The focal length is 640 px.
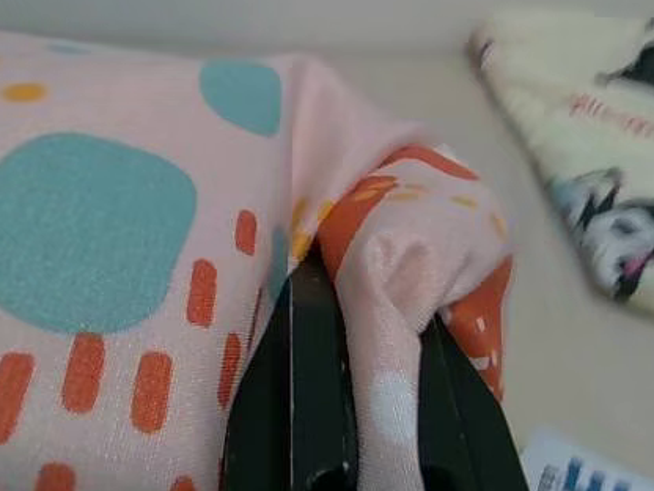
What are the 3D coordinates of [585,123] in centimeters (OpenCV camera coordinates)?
(31.1, -14.7, 76.7)

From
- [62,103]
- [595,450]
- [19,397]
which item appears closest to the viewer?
[19,397]

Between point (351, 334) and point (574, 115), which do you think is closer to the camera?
point (351, 334)

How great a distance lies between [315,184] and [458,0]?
0.899 m

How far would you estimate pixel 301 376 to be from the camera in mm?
71

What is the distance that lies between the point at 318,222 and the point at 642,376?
53.4 centimetres

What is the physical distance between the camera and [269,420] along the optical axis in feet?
0.223

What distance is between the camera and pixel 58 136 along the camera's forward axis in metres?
0.081

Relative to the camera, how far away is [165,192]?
81 mm

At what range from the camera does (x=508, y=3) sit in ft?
3.026

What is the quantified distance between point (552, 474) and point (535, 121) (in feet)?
1.568

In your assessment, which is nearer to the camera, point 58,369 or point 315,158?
point 58,369

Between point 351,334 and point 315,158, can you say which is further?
point 315,158

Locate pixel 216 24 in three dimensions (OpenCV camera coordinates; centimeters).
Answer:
(-16.0, -32.1, 89.3)

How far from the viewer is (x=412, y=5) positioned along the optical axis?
2.974ft

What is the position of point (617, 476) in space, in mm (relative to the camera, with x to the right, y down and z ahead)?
(190, 150, 440)

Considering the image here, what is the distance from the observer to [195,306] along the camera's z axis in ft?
0.241

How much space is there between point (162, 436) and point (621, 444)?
0.507 metres

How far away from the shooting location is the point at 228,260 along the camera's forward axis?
8.0cm

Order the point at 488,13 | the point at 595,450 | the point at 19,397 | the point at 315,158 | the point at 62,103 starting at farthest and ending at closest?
the point at 488,13 > the point at 595,450 > the point at 315,158 > the point at 62,103 > the point at 19,397

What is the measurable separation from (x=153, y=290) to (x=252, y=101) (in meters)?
0.048

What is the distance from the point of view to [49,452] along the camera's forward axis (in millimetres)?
63
